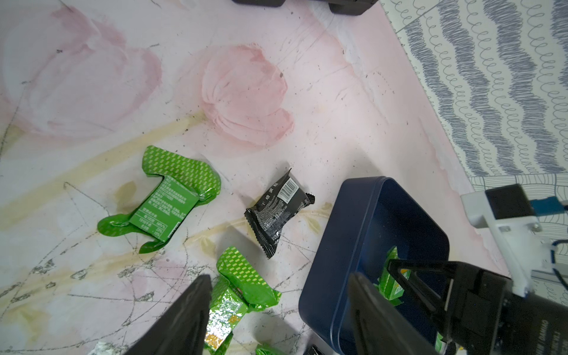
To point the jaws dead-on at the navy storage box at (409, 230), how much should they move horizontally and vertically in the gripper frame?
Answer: Right by 0.22 m, then down by 0.15 m.
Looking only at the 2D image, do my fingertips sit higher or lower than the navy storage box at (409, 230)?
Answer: Lower.
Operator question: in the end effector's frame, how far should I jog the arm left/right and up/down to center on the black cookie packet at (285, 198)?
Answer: Right by 0.01 m, then down by 0.03 m.
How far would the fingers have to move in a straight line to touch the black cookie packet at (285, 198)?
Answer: ~0.11 m.
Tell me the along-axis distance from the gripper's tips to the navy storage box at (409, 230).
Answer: ~0.20 m.
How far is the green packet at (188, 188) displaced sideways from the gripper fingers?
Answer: Left by 0.08 m.
